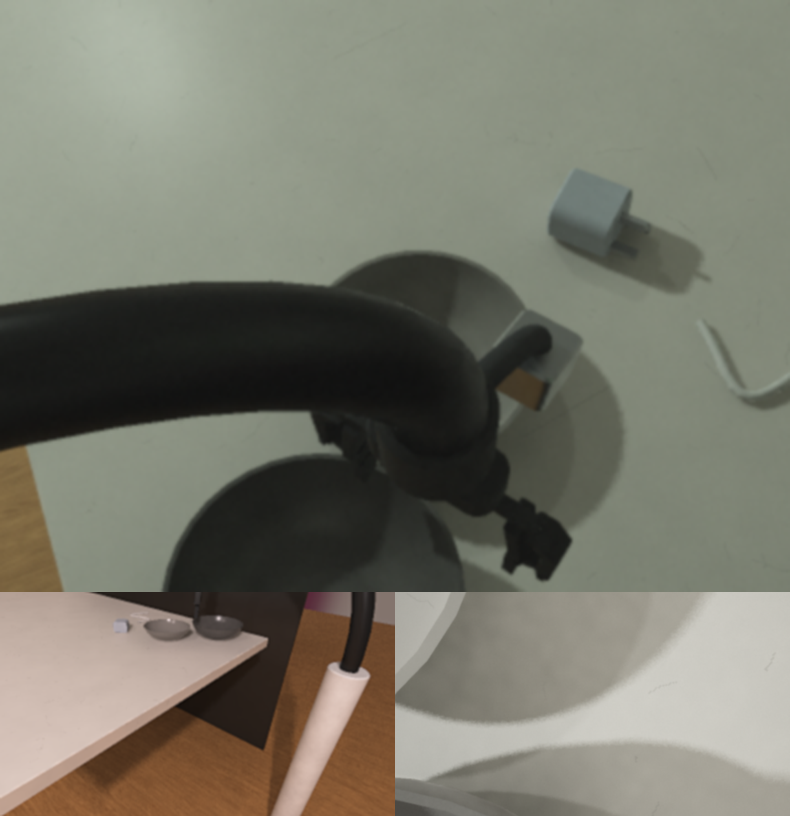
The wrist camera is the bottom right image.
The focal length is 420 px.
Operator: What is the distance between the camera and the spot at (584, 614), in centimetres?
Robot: It's about 12.9 centimetres away.
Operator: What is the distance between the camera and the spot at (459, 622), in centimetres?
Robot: It's about 12.7 centimetres away.
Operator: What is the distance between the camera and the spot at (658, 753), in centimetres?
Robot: It's about 14.5 centimetres away.
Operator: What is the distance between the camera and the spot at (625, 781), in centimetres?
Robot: It's about 14.8 centimetres away.
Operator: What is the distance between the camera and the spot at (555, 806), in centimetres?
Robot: It's about 14.9 centimetres away.
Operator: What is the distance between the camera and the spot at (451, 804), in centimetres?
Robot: It's about 9.5 centimetres away.
